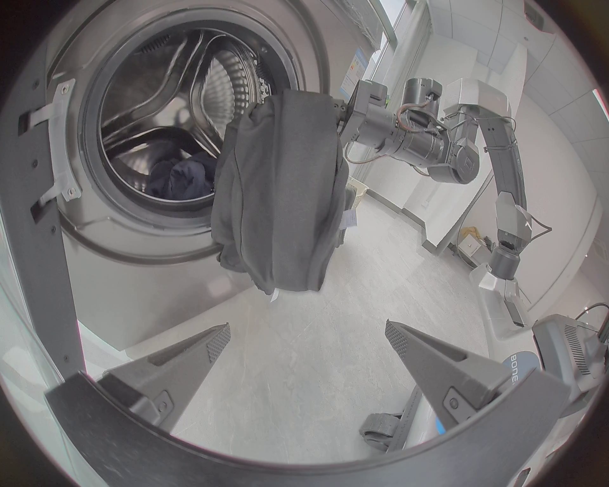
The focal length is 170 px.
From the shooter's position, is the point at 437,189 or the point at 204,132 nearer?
the point at 204,132

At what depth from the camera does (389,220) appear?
1755 millimetres

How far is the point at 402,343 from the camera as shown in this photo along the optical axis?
0.075 m

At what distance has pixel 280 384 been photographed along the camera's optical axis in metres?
0.341

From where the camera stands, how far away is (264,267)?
22.6cm

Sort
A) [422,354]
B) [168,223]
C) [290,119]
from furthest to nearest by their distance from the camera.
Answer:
[168,223]
[290,119]
[422,354]

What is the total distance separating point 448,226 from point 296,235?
6.143ft

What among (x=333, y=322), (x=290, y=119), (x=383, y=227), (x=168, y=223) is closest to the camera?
(x=290, y=119)

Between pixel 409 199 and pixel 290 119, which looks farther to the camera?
pixel 409 199

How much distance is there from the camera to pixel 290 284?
21.0cm

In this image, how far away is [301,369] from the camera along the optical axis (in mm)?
390

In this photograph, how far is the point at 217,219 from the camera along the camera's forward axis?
23.1 cm

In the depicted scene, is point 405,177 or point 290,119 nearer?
point 290,119

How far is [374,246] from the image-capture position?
110.3 centimetres

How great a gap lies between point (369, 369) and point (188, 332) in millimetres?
564

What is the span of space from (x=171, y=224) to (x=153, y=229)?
27 millimetres

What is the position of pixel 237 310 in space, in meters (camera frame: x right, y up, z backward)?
(-0.204, -0.206, -0.460)

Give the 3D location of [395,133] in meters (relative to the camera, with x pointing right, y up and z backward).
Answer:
(0.110, 0.134, -0.162)

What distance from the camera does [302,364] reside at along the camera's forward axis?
0.402 meters

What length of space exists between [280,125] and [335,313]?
0.592m

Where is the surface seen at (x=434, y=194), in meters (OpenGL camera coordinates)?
(1.833, 0.688, -1.887)

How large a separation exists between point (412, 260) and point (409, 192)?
4.284 ft

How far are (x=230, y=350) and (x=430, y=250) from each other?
6.264ft
